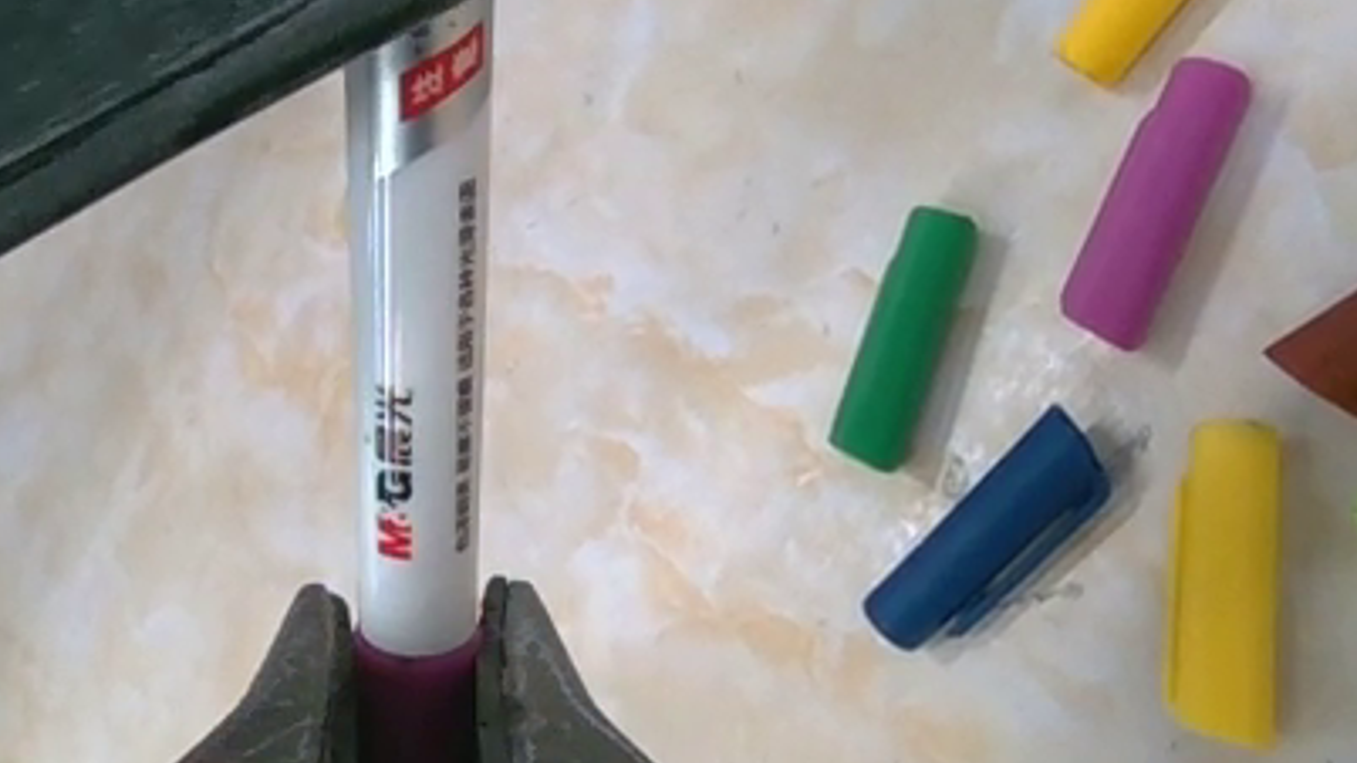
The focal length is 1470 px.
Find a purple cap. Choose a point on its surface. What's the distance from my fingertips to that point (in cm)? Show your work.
Where the fingertips would meet: pixel (433, 617), depth: about 14.9 cm
Purple cap: pixel (1183, 136), depth: about 20.3 cm
Forward = object depth - fingertip depth = 20.3 - 14.9 = 5.4 cm
Right of the fingertips: about 10.3 cm
Down from the fingertips: about -5.9 cm
Total distance = sqrt(forward^2 + right^2 + down^2) = sqrt(5.4^2 + 10.3^2 + (-5.9)^2) = 13.0 cm
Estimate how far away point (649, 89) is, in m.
0.290
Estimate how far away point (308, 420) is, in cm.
34.6
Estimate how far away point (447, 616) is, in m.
0.118
